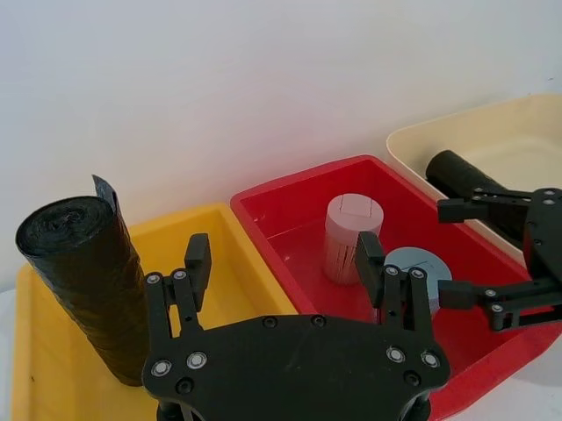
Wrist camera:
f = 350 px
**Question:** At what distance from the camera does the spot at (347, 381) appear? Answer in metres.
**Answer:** From the lens, the spot at (347, 381) is about 0.099 m away.

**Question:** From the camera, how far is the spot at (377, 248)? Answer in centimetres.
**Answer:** From the lens, the spot at (377, 248) is about 16.1 cm away.

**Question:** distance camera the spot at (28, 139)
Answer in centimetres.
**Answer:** The distance between the lens and the spot at (28, 139) is 26.4 cm.

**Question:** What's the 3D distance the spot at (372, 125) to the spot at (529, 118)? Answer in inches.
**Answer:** Measured point to point, the spot at (372, 125) and the spot at (529, 118) are 12.9 in apart.

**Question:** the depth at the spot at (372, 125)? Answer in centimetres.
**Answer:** The spot at (372, 125) lies at roughly 46.4 cm from the camera.

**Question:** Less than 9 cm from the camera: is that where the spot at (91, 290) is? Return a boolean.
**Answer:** False

